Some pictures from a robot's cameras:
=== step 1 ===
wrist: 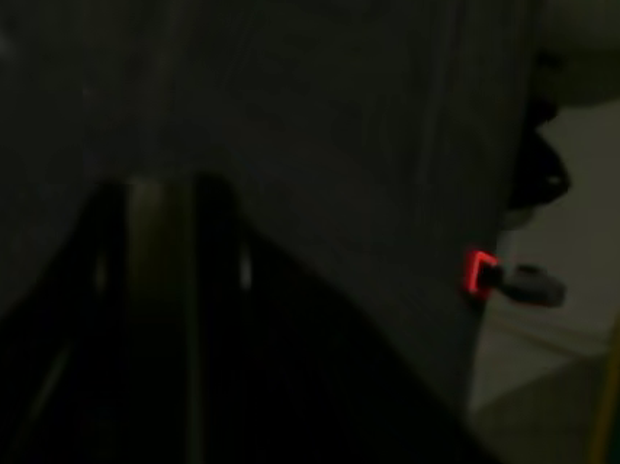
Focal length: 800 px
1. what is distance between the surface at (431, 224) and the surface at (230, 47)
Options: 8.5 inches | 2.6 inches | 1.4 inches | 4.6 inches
8.5 inches
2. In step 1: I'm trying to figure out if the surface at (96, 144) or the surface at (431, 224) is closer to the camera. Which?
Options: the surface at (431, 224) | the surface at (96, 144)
the surface at (96, 144)
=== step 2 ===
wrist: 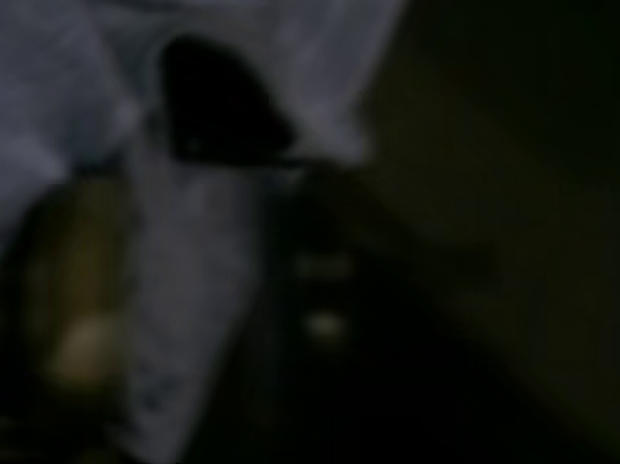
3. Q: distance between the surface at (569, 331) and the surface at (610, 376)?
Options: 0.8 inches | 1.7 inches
0.8 inches
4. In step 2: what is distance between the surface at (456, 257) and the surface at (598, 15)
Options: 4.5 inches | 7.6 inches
4.5 inches
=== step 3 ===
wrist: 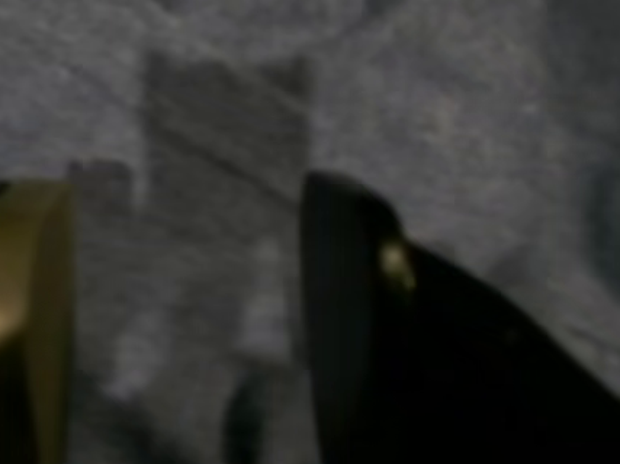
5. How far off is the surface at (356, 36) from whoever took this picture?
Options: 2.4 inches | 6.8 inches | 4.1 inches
6.8 inches
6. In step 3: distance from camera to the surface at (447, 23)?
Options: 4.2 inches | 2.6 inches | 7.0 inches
7.0 inches
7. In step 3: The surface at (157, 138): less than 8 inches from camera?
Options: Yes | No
Yes
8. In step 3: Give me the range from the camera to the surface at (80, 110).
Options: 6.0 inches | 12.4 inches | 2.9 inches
6.0 inches
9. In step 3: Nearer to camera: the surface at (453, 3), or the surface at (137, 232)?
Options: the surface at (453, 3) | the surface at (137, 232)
the surface at (137, 232)
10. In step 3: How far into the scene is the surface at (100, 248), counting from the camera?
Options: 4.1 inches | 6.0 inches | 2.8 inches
6.0 inches
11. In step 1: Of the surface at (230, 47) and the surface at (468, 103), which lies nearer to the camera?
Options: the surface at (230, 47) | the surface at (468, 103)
the surface at (230, 47)
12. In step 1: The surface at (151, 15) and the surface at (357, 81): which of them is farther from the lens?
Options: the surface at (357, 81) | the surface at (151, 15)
the surface at (357, 81)
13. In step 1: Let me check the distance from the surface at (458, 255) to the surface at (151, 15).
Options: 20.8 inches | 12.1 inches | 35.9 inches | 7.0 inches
12.1 inches
